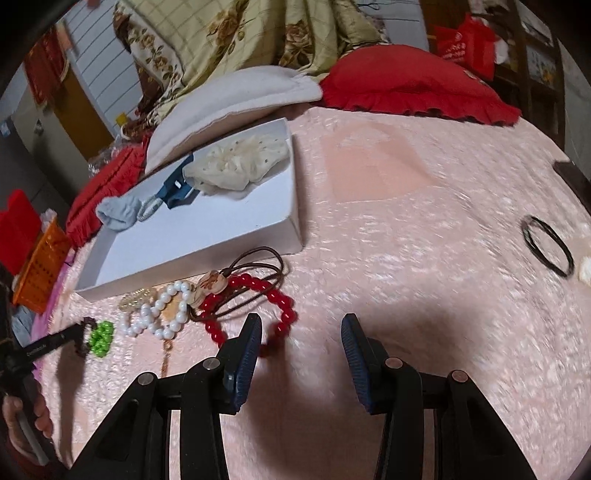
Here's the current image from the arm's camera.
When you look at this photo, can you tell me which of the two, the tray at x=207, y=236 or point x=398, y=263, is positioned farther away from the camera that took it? The farther one is the tray at x=207, y=236.
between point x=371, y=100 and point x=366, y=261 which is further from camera Point x=371, y=100 is the farther one.
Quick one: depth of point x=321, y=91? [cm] About 28 cm.
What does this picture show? It shows black grippers over a pink bed cover with beaded bracelets, hair ties and a shallow white box on it.
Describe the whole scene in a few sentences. A bed with a shiny pale pink cover has a shallow white box on it holding a few hair ties, with beaded bracelets and dark bands lying nearby. Pillows and a patterned blanket are at the back, with an orange basket off to the left and shelves behind on the right. Black gripper jaws reach in from the bottom of the view.
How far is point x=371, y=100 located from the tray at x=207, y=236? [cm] It comes to 31 cm.
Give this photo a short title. Bracelets and hair ties on a bed
